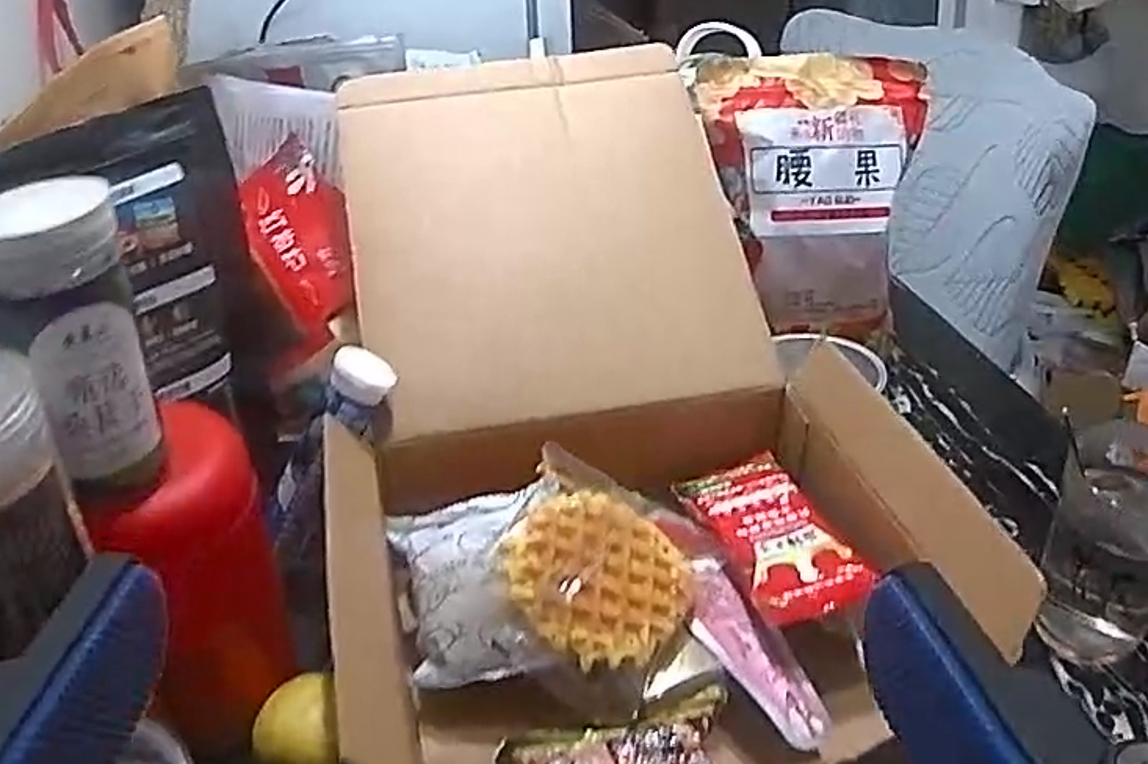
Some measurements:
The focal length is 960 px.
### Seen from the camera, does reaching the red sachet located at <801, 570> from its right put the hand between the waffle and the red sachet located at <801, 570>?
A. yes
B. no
B

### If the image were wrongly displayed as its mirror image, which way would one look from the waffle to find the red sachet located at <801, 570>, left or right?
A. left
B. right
A

